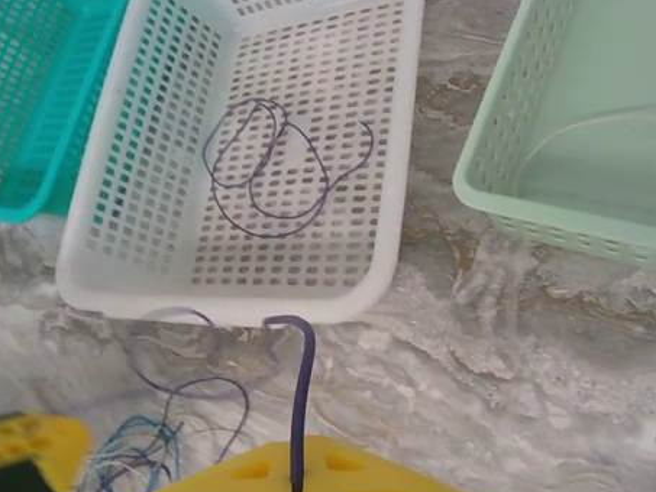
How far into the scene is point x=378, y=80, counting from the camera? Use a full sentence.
The estimated depth of point x=378, y=80 from the camera is 18.5 inches.
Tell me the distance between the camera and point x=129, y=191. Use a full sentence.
Measured from the camera, point x=129, y=191 is 18.0 inches away.
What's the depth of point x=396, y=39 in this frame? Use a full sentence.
Relative to the camera, point x=396, y=39 sits at a depth of 18.7 inches.
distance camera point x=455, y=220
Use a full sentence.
The distance between the lens and point x=455, y=220 is 15.9 inches.
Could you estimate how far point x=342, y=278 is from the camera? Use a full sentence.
Relative to the camera, point x=342, y=278 sits at a depth of 16.5 inches.
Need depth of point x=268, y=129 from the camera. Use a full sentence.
The camera depth at point x=268, y=129 is 19.7 inches.
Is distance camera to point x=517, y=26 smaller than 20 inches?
yes
